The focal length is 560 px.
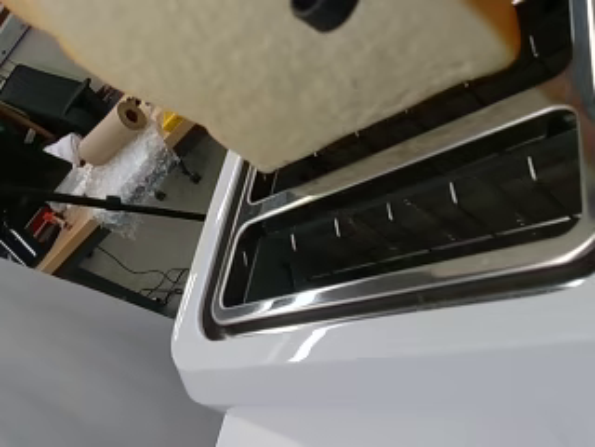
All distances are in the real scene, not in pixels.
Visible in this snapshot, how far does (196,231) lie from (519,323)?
264.7 cm

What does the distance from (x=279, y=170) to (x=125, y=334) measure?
1103mm

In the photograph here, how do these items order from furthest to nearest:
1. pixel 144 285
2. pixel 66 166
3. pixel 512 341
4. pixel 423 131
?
pixel 144 285
pixel 66 166
pixel 423 131
pixel 512 341

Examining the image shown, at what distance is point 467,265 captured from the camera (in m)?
0.149

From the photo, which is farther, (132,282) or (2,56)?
(2,56)

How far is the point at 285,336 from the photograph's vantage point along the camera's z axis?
0.192 m

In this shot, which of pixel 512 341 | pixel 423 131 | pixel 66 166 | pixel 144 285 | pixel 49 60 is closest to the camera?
pixel 512 341

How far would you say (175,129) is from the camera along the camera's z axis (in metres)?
1.346

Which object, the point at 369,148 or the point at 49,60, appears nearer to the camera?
the point at 369,148

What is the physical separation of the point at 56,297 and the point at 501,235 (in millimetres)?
1179

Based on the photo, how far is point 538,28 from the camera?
18.1 centimetres

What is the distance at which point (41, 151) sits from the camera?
1.555 meters

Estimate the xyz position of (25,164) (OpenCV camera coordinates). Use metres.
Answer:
(-0.741, -0.158, 1.534)

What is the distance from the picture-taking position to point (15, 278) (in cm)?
117.2

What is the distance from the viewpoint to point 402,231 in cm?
21.0

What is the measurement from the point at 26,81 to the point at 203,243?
9.936 ft

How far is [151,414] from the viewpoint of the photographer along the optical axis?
116.3 cm

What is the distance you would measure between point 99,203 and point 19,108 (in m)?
1.913

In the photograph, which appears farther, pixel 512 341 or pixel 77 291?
pixel 77 291

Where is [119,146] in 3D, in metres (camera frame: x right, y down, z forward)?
(-0.454, -0.195, 1.430)

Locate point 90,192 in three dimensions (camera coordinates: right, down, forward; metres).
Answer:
(-0.547, -0.080, 1.481)

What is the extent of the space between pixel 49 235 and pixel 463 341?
173.4 centimetres

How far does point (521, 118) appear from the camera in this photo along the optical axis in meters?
0.155
